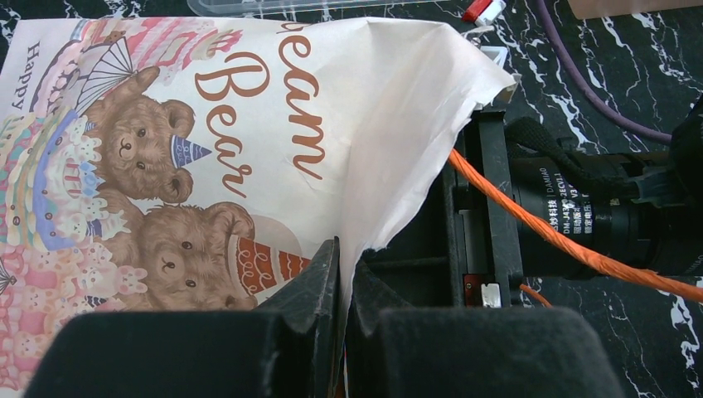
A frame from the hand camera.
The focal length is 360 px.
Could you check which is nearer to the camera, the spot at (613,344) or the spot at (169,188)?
spot at (169,188)

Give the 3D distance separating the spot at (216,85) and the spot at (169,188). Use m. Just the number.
0.049

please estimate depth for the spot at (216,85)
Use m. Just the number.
0.148

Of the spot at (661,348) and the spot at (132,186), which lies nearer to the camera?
spot at (132,186)

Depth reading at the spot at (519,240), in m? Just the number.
0.146

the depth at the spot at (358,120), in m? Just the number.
0.141

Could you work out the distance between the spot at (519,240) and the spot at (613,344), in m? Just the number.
0.278

